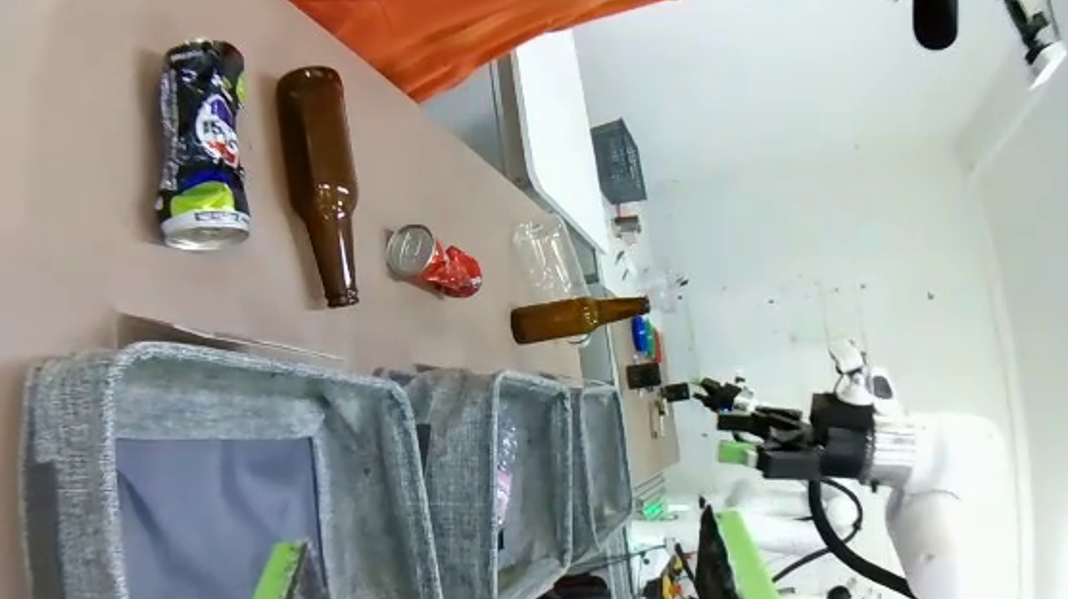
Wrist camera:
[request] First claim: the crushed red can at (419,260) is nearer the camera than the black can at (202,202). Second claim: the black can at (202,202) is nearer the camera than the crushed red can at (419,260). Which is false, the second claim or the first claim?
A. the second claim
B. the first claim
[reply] B
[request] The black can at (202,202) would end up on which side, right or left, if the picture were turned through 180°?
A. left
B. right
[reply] B
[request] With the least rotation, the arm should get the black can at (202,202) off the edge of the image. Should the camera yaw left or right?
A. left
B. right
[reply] B
